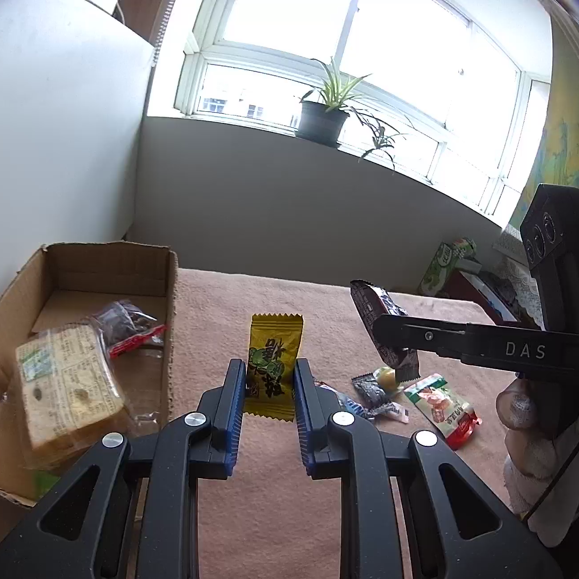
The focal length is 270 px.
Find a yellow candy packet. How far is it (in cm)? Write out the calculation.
Location: (275, 338)
Opposite edges: (268, 417), (278, 314)
Size in pixels = √((278 − 268)² + (417 − 314)²) = 103 px
True size ≈ 4.8 cm
Depth = focal length × true size ÷ size in pixels = 270 × 4.8 ÷ 103 = 12.6 cm
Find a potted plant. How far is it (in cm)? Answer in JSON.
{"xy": [322, 121], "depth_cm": 65.0}
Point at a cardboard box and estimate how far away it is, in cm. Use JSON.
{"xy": [64, 282], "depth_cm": 26.2}
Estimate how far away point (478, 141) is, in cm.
136.9
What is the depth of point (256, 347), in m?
0.12
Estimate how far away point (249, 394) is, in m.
0.12
